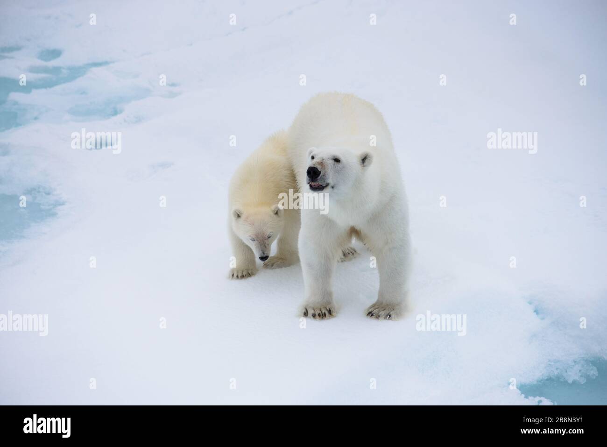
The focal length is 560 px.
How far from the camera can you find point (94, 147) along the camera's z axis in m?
8.12

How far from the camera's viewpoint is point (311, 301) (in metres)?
3.91

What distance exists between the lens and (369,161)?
332cm

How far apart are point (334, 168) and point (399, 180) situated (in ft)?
2.49

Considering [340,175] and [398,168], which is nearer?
[340,175]

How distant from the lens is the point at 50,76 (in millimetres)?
10172

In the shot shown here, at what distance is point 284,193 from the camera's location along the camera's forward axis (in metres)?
4.62

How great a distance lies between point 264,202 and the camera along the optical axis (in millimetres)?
4488

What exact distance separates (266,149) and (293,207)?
64 cm

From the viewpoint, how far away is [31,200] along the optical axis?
6.66 m

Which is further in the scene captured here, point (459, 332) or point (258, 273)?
point (258, 273)

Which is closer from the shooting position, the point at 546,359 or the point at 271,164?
the point at 546,359

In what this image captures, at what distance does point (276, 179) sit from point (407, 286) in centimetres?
147

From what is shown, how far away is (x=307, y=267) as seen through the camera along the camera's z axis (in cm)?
380

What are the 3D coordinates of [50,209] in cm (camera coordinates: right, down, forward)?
(-293, -16, 643)

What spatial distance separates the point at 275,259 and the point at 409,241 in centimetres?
152

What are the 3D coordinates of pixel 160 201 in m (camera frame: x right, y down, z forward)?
(-1.65, -0.26, 6.41)

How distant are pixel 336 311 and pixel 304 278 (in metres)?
0.33

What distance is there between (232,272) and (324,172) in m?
1.89

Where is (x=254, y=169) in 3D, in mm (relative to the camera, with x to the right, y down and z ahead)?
(-406, -447, 4621)

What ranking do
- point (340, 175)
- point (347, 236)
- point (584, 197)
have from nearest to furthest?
point (340, 175)
point (347, 236)
point (584, 197)

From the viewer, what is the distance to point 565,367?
367cm

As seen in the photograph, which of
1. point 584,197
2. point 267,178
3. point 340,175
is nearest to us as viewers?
point 340,175
